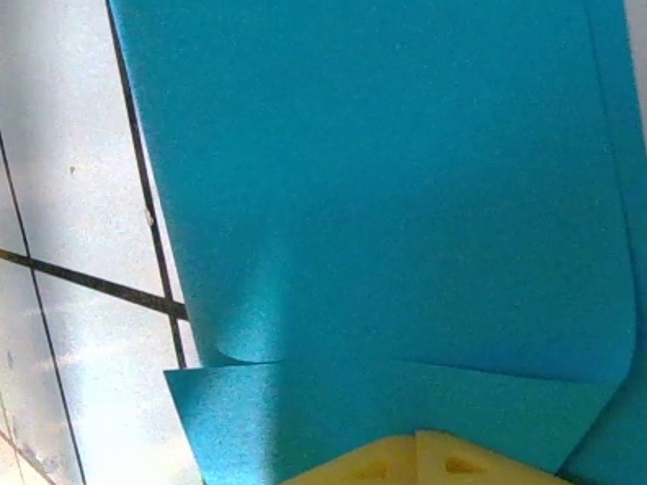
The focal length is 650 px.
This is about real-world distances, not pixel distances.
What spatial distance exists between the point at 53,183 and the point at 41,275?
0.044 metres

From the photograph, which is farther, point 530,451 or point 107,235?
point 107,235

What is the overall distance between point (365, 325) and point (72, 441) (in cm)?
18.3

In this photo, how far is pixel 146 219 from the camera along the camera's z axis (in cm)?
14.8

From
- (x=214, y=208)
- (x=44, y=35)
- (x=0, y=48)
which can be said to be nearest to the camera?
(x=214, y=208)

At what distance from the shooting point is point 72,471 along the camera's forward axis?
252mm

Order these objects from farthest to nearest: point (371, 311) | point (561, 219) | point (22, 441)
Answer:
point (22, 441), point (371, 311), point (561, 219)

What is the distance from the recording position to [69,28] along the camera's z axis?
0.155 m

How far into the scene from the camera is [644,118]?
5.7 centimetres

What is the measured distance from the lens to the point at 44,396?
0.841 feet

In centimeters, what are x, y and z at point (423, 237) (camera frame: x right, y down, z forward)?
(1.3, -0.1, 8.3)

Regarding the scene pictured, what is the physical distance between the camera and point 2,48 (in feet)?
0.637

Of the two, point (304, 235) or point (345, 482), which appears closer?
point (345, 482)

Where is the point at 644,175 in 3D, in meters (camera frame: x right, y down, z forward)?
(0.030, -0.006, 0.058)

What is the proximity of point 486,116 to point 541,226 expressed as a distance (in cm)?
1.4

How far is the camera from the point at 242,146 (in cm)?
10.9

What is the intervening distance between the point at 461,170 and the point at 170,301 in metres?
0.091

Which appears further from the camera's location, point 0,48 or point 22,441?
point 22,441

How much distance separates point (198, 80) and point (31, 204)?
0.119 metres

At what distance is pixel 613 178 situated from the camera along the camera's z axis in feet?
0.197

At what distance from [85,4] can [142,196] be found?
0.141 feet

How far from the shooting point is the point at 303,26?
0.296 ft

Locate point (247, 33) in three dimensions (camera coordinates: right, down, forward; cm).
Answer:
(-1.1, -3.2, 10.0)
